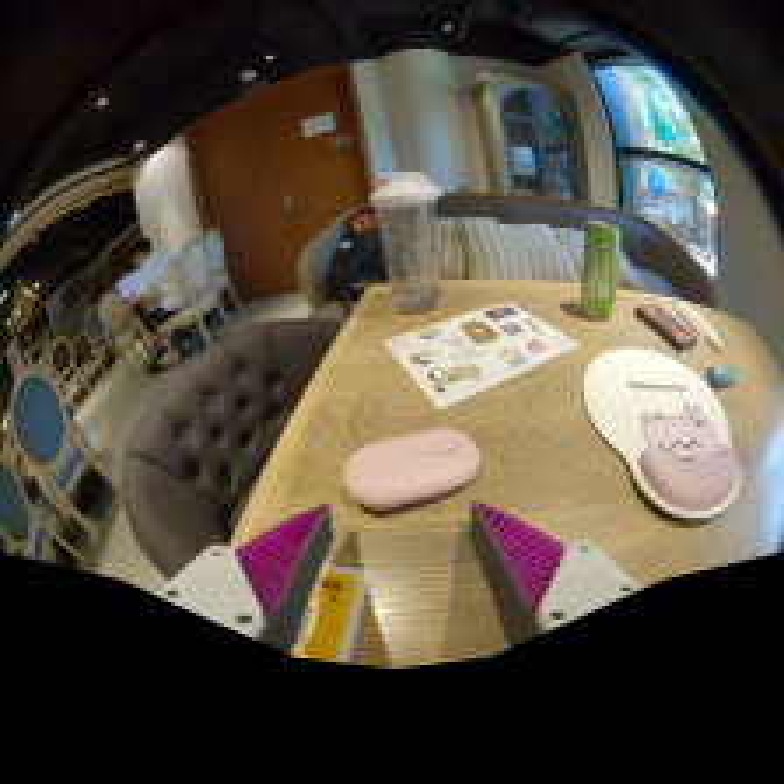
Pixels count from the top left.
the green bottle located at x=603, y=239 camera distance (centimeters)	30.2
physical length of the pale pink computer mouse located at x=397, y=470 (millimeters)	103
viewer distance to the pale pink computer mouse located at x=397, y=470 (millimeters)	222
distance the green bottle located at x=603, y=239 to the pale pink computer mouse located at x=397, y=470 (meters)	0.398
